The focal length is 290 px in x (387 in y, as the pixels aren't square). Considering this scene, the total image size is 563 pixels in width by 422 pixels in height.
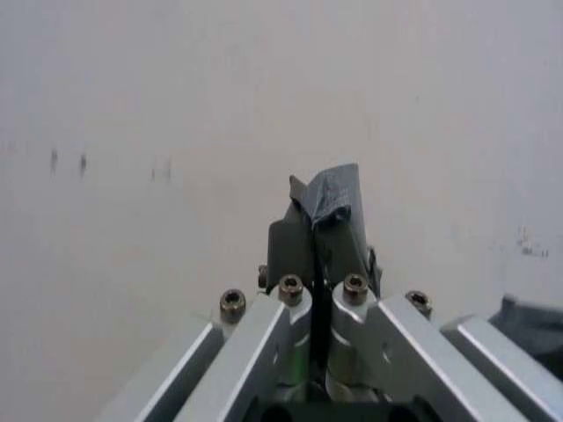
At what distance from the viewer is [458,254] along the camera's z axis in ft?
2.06

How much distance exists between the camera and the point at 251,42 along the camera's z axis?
45.1 centimetres

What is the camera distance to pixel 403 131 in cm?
56.9

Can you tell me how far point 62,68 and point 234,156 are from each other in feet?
0.76

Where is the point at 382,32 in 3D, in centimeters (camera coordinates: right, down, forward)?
(19.6, -26.2, 54.8)

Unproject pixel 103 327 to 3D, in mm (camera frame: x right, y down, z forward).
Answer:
(-233, 113, 376)

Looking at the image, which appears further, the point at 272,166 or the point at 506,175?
the point at 506,175

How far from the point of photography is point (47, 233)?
0.35m

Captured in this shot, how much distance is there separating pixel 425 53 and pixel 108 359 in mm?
693

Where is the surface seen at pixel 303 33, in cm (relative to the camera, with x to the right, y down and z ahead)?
(4.1, -22.9, 48.6)

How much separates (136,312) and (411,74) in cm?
58.8

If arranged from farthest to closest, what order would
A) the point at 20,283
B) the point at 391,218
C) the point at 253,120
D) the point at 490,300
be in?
the point at 490,300 > the point at 391,218 > the point at 253,120 > the point at 20,283

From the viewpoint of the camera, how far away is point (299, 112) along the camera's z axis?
484mm

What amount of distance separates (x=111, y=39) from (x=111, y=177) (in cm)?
13.8

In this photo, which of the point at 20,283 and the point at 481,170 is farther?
the point at 481,170

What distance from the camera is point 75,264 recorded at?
1.193 feet

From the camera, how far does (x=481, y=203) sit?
658 mm

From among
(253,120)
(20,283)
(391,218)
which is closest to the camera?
(20,283)

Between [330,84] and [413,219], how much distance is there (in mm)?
266

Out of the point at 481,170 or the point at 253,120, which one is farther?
the point at 481,170

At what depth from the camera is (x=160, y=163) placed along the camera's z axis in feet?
1.32

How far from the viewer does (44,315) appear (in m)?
0.35

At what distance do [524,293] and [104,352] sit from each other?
910mm
